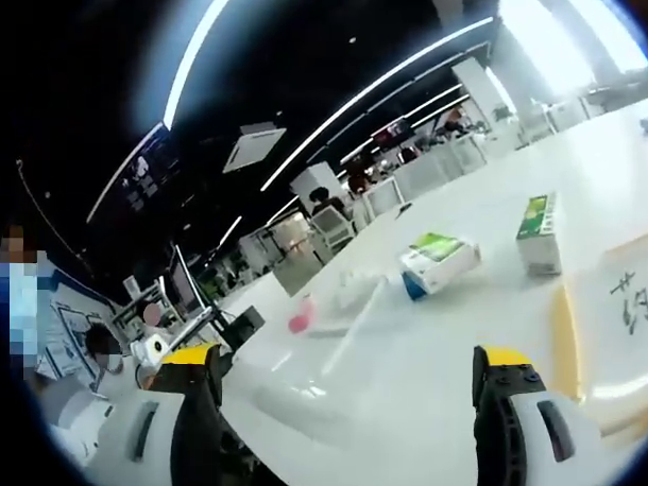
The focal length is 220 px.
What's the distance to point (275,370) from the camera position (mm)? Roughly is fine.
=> 359 millimetres
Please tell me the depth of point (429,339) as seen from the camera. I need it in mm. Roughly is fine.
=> 220 millimetres
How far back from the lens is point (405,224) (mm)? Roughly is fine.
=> 755 millimetres
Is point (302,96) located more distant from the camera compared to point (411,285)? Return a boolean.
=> true
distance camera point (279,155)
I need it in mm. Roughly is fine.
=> 4529 millimetres
